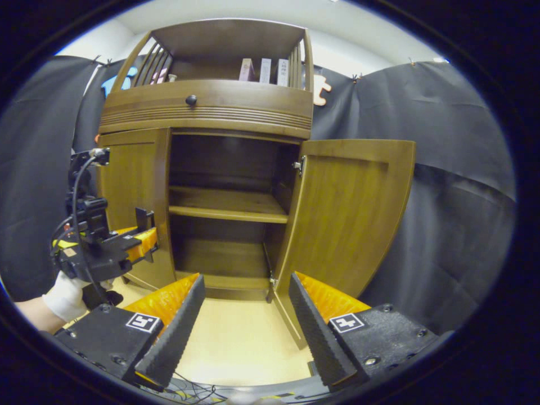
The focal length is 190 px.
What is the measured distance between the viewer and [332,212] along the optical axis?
0.948 ft

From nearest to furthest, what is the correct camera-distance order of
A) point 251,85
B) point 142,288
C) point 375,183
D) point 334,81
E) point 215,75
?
point 375,183
point 251,85
point 142,288
point 215,75
point 334,81

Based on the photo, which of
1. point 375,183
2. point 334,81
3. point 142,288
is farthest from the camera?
point 334,81

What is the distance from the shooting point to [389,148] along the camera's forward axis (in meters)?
0.170

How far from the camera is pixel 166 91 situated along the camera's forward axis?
30.0 centimetres

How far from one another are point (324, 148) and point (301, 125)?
0.116 m

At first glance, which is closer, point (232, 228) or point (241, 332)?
point (241, 332)

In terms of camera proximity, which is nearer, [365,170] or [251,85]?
[365,170]

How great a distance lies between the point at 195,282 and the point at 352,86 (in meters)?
1.449

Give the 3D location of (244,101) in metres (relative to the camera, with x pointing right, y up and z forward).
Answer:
(-0.048, 0.261, 0.347)

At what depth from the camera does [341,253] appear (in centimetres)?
25.4

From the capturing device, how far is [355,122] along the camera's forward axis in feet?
3.240

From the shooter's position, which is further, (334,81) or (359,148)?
(334,81)

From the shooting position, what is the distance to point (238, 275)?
1.926 feet

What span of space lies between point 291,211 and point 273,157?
40.9 centimetres

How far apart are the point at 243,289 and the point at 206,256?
9.72 inches

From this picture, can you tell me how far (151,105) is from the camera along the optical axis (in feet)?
0.987

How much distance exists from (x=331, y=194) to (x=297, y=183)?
0.138 m

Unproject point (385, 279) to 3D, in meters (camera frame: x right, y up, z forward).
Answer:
(0.601, -0.425, 0.695)

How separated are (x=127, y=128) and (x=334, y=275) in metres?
0.570

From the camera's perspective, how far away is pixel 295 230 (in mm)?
431

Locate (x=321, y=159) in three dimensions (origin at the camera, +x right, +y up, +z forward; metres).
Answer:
(0.100, 0.093, 0.327)

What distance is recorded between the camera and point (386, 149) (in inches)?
6.87
